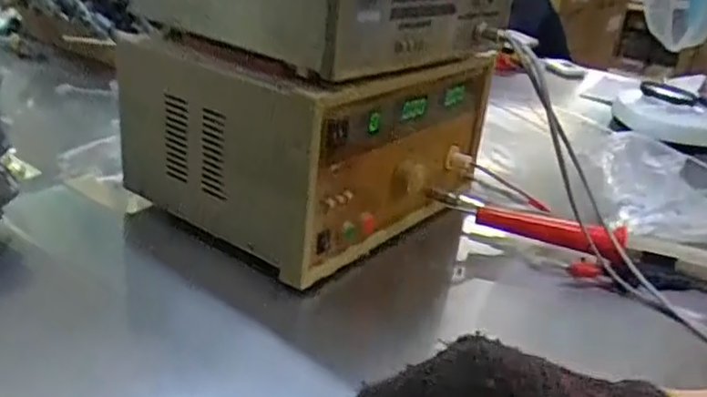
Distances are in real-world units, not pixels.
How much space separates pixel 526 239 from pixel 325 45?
0.318 meters

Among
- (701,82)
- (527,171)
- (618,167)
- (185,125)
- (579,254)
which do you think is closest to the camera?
(185,125)

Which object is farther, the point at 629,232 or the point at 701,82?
the point at 701,82

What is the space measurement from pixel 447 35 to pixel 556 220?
0.722 ft

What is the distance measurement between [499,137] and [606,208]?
0.868 feet

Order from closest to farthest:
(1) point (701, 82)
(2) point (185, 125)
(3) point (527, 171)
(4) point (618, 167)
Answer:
1. (2) point (185, 125)
2. (4) point (618, 167)
3. (3) point (527, 171)
4. (1) point (701, 82)

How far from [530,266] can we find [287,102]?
1.000ft

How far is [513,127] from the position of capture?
1.004m

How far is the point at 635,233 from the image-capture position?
0.677 metres

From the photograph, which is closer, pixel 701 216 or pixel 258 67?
pixel 258 67

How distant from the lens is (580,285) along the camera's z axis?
2.032 feet

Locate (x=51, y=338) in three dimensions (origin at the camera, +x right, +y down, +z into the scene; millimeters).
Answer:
(-281, 130, 606)

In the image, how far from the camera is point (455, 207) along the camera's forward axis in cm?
68.7

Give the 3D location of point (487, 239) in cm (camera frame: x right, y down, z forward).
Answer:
(14.1, 4.3, 68.6)

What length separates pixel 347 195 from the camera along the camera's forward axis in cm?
57.7

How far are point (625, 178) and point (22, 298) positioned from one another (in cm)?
64.3

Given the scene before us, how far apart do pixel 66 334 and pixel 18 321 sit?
0.139ft

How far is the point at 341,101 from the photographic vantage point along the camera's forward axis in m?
0.519

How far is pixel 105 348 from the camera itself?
2.035ft

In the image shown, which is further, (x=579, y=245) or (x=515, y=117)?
(x=515, y=117)

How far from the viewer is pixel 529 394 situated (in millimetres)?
270

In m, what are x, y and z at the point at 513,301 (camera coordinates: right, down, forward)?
(0.149, 0.096, 0.606)

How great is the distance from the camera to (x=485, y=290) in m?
0.605
